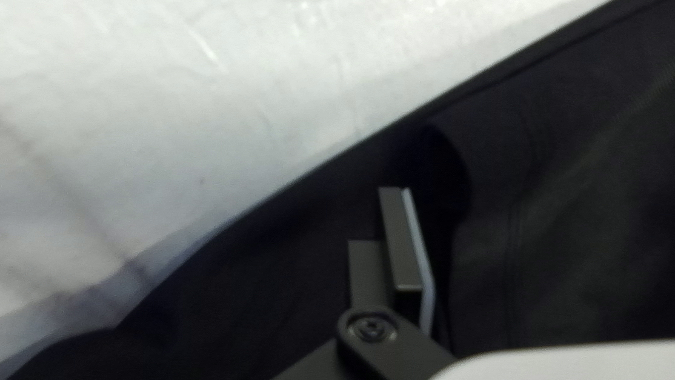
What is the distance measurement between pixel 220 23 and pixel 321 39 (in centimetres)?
2.4

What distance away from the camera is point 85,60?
126 mm

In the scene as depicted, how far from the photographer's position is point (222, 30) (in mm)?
134

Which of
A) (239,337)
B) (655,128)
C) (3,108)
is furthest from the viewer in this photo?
(655,128)

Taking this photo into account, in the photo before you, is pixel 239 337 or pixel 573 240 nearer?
pixel 239 337

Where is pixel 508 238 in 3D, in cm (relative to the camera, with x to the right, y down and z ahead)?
(5.0, 1.4, 19.0)

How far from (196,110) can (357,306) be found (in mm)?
60

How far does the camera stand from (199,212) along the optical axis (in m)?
0.156

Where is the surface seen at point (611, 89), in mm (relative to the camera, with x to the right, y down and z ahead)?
(76, -28, 182)

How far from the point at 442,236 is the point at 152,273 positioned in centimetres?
8.0

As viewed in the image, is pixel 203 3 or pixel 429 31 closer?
pixel 203 3

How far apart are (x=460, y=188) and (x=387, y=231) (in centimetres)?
5.6

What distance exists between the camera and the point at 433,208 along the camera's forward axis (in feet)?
0.589

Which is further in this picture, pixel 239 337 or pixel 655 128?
pixel 655 128

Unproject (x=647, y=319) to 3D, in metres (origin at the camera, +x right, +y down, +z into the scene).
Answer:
(0.111, 0.046, 0.232)

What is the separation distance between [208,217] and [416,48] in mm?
66

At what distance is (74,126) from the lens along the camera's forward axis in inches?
5.19

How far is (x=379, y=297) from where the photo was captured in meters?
0.118

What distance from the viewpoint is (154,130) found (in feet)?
0.458

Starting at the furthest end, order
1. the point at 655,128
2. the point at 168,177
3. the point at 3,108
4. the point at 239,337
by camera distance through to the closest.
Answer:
1. the point at 655,128
2. the point at 239,337
3. the point at 168,177
4. the point at 3,108

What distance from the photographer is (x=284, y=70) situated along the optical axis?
0.145 metres

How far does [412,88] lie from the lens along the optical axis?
16.3 centimetres

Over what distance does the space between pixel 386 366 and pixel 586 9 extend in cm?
12.1
